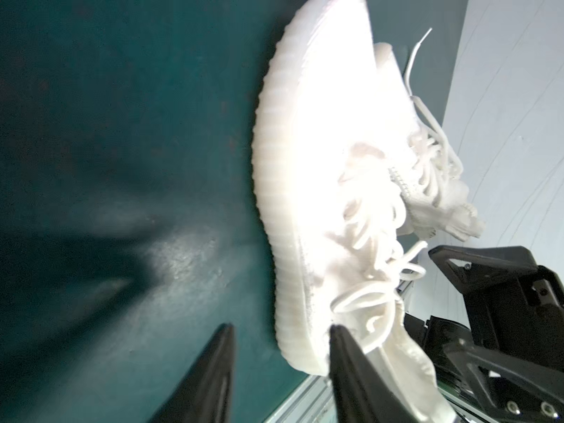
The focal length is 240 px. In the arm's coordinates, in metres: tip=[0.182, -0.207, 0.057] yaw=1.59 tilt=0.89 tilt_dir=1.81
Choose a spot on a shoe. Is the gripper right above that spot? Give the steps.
Shoe: pixel (425, 168)
Where the gripper would land: (210, 288)
Offset right in the picture ~ 0.191 m
Offset up in the picture ~ 0.042 m
Picture right, in the arm's axes = (cos(yaw), sin(yaw)) = (cos(1.59), sin(1.59)) = (-0.019, 1.000)
Picture up, in the arm's axes = (-sin(yaw), cos(yaw)) = (-1.000, -0.019)
Move = offset right * picture right + offset up * picture up = 0.191 * (-0.019, 1.000) + 0.042 * (-1.000, -0.019) = (-0.046, 0.190) m
Target = tip + move = (0.182, -0.207) + (-0.046, 0.190) = (0.136, -0.017) m
Length of the move = sqrt((-0.046)**2 + 0.190**2) = 0.195 m
Lined up (within 0.02 m)? 0.195 >= 0.02, so no
